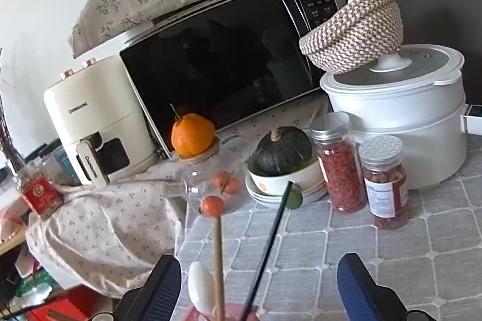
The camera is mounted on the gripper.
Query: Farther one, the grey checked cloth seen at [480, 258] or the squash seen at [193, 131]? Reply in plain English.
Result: The squash is further away.
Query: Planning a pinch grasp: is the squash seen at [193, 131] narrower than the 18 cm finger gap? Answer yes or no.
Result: Yes
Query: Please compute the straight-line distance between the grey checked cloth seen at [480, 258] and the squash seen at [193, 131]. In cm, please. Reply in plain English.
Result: Looks like 46.8 cm.
